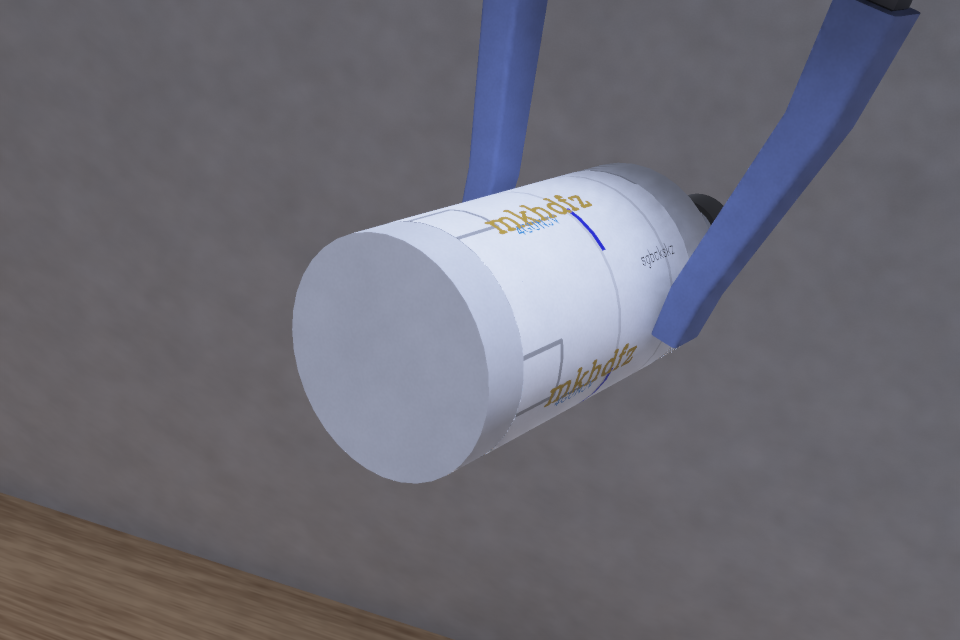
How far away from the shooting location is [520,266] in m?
0.313

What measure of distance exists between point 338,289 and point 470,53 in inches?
14.48

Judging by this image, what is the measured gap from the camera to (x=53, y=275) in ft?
3.462

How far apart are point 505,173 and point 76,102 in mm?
555

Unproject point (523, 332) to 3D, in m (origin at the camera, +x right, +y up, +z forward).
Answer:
(0.011, -0.003, 0.305)

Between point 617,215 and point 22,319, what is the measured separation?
36.59 inches

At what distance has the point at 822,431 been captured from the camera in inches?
30.76

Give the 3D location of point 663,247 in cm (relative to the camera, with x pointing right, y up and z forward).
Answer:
(5.6, 2.2, 36.4)

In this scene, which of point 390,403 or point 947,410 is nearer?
point 390,403

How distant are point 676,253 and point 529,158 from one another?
1.120 ft

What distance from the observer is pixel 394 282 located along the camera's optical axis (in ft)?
1.002

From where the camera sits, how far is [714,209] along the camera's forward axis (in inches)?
17.18

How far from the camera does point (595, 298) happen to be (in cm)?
33.2

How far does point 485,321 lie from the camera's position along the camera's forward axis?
11.61 inches

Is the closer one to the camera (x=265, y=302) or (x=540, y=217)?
(x=540, y=217)

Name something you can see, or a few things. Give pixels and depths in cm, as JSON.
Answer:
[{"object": "bottle", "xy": [489, 314], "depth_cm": 29.7}]

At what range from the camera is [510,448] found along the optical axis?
3.149 feet
